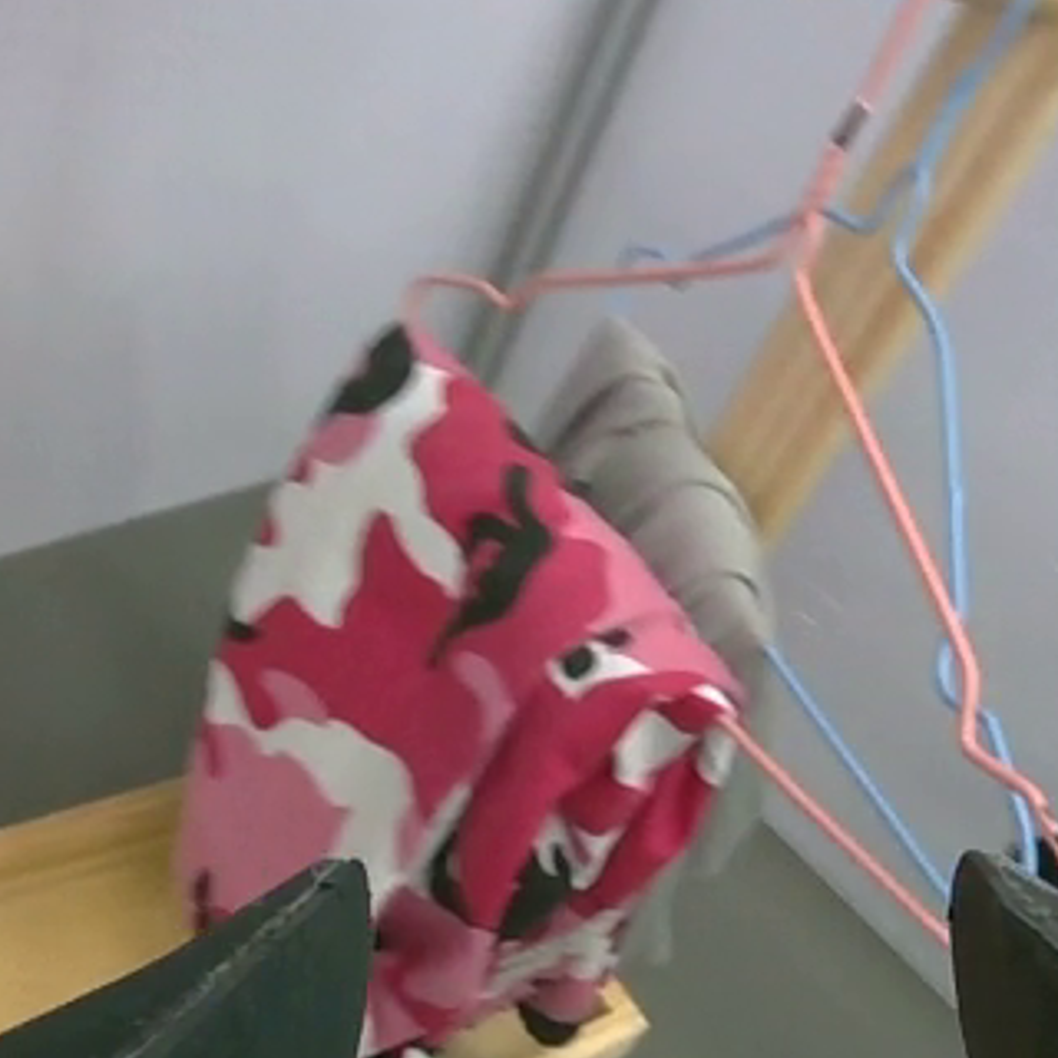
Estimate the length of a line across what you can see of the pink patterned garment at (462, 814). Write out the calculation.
Real size ~ 23.1 cm
Opposite edges: (239, 574), (609, 971)
Size in pixels = sqrt((609 - 239)**2 + (971 - 574)**2) = 543 px
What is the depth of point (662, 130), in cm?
84.5
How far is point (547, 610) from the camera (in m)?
0.429
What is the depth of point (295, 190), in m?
0.757
